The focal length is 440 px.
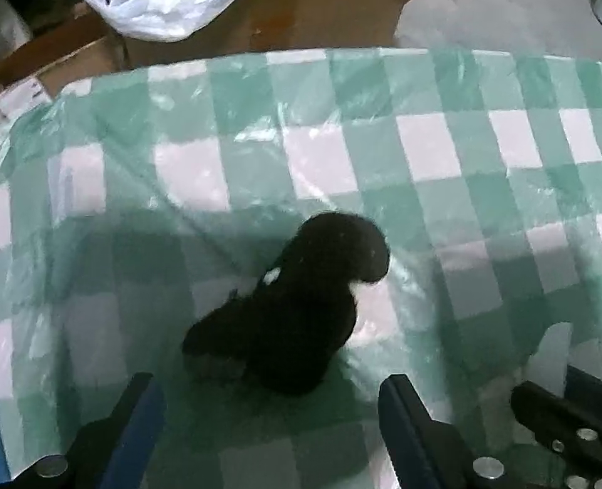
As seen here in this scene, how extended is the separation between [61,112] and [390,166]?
0.519 ft

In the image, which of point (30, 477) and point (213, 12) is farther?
point (213, 12)

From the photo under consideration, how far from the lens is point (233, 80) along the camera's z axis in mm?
196

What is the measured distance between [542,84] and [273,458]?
0.833ft

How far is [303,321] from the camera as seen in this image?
132 millimetres

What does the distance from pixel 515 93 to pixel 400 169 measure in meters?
0.10

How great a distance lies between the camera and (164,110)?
187 millimetres

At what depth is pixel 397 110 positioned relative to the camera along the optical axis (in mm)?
210

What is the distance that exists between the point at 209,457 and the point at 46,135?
15.8cm

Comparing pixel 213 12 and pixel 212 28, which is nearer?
pixel 213 12

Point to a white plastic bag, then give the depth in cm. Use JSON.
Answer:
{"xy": [164, 1], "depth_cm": 30.9}

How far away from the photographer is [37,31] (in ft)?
1.76

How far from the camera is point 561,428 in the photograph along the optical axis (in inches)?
5.05

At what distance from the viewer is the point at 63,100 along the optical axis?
0.18 metres

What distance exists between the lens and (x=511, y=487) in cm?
6.6

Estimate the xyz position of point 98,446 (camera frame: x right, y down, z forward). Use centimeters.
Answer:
(-4.2, 4.2, 7.6)

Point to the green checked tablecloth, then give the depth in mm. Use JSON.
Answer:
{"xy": [485, 158], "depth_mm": 216}

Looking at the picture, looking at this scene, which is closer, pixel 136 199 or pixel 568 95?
pixel 136 199

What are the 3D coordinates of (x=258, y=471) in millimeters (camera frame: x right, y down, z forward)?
(-15, 86, 149)
